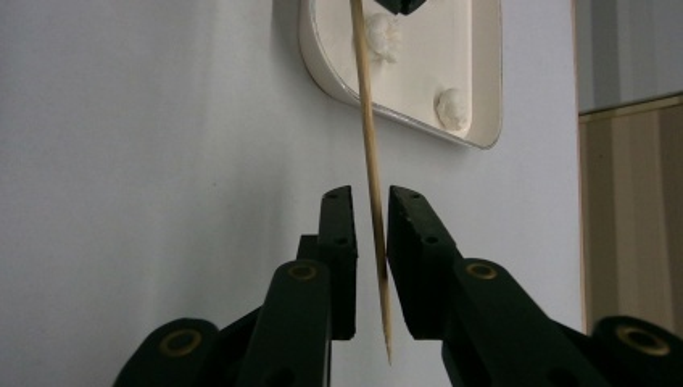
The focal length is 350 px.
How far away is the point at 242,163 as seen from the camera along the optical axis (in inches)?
4.77

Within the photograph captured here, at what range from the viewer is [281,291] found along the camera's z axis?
6.1cm

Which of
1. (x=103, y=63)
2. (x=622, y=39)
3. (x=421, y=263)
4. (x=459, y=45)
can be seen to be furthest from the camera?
(x=622, y=39)

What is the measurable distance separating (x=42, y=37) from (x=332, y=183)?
100mm

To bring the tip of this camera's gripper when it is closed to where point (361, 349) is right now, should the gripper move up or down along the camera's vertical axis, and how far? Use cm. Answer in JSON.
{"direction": "down", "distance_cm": 6.1}

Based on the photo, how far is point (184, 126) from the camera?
109 mm

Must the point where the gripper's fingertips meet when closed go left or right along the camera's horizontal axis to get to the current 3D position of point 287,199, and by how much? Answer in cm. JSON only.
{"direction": "left", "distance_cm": 2.9}

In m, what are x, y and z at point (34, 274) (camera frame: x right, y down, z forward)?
(-0.073, 0.020, 0.083)

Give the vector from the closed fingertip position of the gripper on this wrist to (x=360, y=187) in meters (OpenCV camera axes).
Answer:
(0.000, -0.009, 0.046)

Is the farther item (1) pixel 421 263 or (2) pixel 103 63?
(2) pixel 103 63

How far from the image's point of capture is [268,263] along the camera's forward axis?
12.5cm

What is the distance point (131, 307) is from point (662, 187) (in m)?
1.420

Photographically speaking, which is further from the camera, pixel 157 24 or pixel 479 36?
pixel 479 36

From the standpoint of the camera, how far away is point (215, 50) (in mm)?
117

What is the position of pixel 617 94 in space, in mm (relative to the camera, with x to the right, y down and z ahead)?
(912, -325, 1143)

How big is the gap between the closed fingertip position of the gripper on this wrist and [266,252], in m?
0.040

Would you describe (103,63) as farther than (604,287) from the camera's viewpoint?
No

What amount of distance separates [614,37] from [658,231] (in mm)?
640

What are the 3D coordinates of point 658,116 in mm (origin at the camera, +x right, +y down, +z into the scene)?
(977, -235, 1071)

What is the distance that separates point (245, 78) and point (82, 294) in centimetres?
8.2

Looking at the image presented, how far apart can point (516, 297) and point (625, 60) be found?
1.466 meters

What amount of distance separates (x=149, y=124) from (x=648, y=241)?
1419mm

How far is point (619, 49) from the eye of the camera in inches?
44.92

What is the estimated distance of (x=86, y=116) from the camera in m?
0.092

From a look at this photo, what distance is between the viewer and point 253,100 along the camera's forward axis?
12.6 cm

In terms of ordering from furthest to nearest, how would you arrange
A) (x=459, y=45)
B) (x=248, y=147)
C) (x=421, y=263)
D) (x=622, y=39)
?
1. (x=622, y=39)
2. (x=459, y=45)
3. (x=248, y=147)
4. (x=421, y=263)

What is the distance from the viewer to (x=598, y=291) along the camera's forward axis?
1.170 metres
